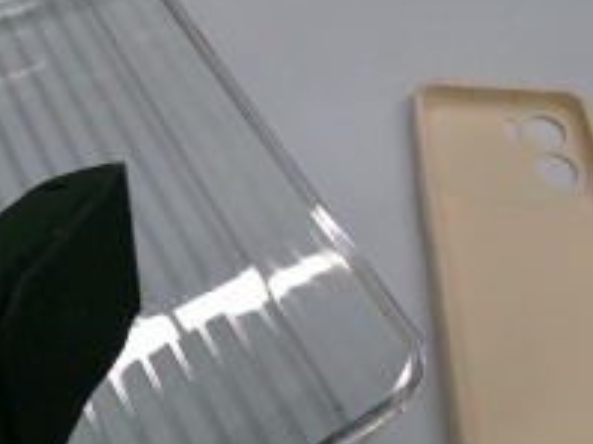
> what is distance of pixel (x=323, y=356) to the camera
In millimetres, please. A rough figure will do.
217 millimeters
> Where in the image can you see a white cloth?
There isn't a white cloth in this view.
> Where in the image can you see a phone case?
(x=546, y=302)
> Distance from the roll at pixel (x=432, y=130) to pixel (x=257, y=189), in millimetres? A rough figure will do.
I can't tell, because I don't see any roll.
> Tell me the distance from the viewpoint to pixel (x=409, y=90). In millimetres, please. A rough figure will do.
285 millimeters
